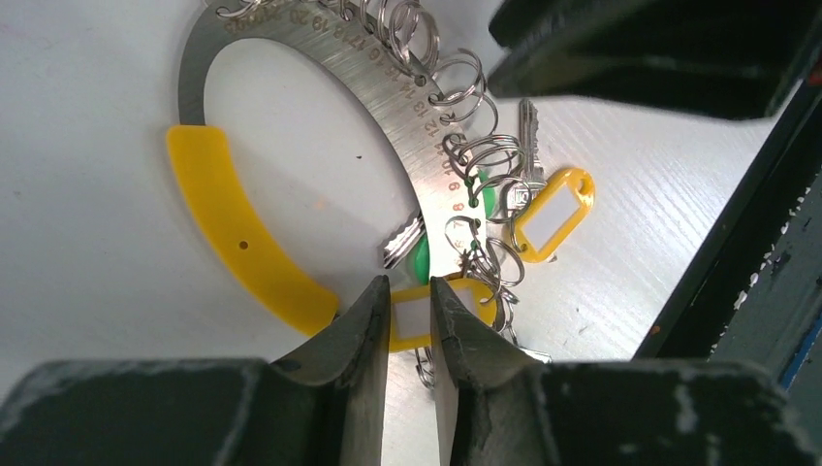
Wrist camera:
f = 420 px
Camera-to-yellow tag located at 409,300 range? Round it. 15cm
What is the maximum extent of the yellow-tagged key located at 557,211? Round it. 4cm
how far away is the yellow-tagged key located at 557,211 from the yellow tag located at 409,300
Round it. 8cm
